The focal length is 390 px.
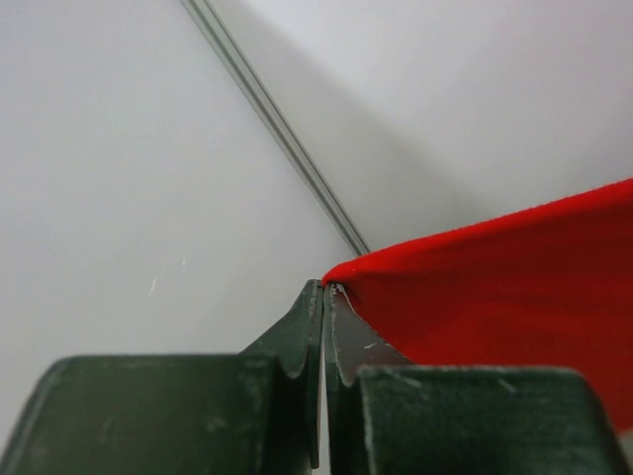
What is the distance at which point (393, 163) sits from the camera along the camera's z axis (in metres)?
0.768

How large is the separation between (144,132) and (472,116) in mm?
538

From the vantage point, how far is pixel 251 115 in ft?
2.214

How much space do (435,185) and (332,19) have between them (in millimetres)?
363

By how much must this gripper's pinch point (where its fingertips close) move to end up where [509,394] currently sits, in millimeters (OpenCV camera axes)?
(15, -6, -117)

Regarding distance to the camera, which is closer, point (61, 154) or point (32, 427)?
point (32, 427)

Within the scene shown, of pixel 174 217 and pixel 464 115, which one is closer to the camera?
pixel 174 217

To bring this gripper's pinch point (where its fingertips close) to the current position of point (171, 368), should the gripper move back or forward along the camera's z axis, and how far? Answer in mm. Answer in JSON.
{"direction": "back", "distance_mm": 116}

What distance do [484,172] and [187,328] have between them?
0.604 m

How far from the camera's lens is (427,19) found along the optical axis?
1.985 ft

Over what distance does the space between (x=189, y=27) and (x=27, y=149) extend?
0.350 metres

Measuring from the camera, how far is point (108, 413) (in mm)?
31

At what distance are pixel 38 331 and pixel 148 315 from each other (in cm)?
10.3

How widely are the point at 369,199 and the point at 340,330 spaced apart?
0.750m

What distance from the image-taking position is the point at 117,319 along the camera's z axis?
37.2cm

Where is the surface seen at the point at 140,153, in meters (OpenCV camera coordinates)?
(-0.211, -0.098, 0.448)

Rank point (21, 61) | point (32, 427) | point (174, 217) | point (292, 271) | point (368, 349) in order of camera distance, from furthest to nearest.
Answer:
point (292, 271)
point (174, 217)
point (21, 61)
point (368, 349)
point (32, 427)

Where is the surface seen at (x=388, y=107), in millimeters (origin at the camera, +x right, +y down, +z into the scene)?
(122, -238, 703)

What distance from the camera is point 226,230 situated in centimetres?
53.9

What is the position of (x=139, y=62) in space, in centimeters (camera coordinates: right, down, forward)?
(-22.9, -22.1, 48.2)

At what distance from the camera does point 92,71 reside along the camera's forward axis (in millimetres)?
421

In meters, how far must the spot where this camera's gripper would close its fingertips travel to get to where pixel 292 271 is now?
0.503

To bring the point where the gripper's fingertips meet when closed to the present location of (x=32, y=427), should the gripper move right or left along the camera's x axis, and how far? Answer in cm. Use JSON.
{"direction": "left", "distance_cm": 2.4}

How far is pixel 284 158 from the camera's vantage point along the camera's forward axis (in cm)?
73.3

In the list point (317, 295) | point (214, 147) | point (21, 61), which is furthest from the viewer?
point (214, 147)

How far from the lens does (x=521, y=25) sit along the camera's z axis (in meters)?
0.587

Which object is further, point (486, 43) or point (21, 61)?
point (486, 43)
